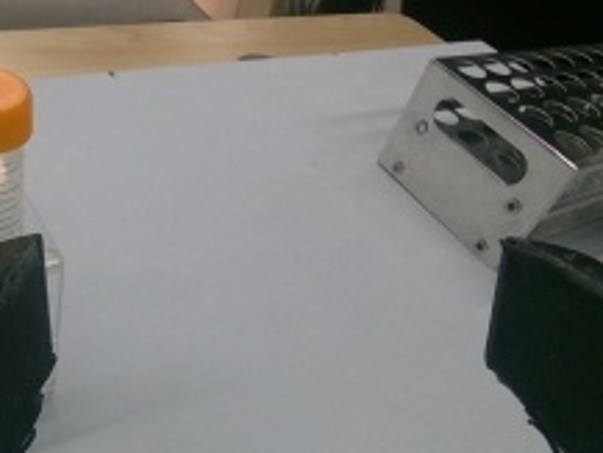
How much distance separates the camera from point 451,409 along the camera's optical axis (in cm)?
26.9

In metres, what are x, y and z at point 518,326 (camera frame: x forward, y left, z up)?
(0.098, -0.033, -0.016)

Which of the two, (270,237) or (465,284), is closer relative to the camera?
(270,237)

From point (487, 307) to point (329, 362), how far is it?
0.107 m

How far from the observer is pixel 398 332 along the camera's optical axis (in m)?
0.294

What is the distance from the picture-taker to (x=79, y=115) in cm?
34.0

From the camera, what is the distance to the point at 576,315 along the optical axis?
0.287ft

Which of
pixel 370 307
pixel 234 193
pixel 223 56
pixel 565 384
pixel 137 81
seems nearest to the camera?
pixel 565 384

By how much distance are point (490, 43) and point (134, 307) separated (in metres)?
1.280

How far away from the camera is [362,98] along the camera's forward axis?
1.528ft

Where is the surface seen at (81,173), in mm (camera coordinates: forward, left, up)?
(303, 114, 28)

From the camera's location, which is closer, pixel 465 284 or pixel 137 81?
pixel 465 284

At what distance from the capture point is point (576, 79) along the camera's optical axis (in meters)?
0.400

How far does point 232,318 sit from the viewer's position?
0.872 feet

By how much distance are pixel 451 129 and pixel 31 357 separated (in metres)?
0.312

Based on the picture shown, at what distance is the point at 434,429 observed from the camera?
258 millimetres

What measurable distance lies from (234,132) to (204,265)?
4.79 inches

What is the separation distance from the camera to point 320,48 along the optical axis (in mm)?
565

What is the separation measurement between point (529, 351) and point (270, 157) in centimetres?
28.6

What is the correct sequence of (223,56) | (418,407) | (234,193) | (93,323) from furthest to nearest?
(223,56)
(234,193)
(418,407)
(93,323)

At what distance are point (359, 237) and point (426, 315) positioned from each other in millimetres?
57

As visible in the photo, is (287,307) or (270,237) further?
(270,237)

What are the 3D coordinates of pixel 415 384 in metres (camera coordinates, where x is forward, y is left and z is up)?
(0.273, -0.049, -0.070)
